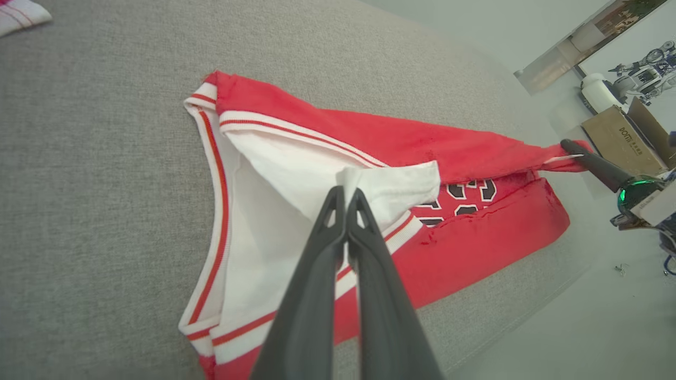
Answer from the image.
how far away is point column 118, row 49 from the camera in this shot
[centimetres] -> around 16.6 centimetres
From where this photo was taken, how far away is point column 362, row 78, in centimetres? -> around 27.2 centimetres
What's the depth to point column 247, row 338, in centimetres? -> around 12.9 centimetres
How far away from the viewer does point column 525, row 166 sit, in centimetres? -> around 31.5 centimetres
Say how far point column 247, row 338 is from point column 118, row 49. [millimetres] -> around 202 millimetres
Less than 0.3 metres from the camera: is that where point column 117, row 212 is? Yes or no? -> yes
